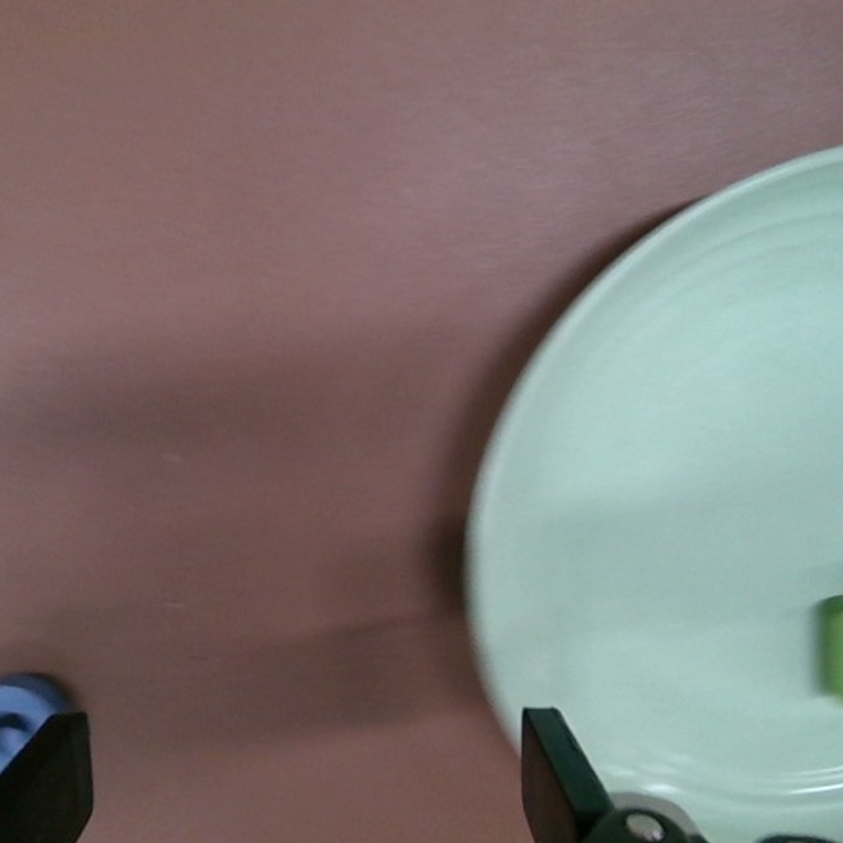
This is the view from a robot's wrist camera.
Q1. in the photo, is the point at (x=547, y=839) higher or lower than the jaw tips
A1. In the photo, the point at (x=547, y=839) appears lower than the jaw tips.

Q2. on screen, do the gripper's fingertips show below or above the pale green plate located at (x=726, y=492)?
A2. The gripper's fingertips appear below the pale green plate located at (x=726, y=492) in the photo.

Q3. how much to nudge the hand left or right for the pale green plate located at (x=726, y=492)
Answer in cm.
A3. From here, 11.5 cm right.

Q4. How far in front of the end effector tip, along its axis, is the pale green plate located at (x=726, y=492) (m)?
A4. 0.043 m in the pointing direction.

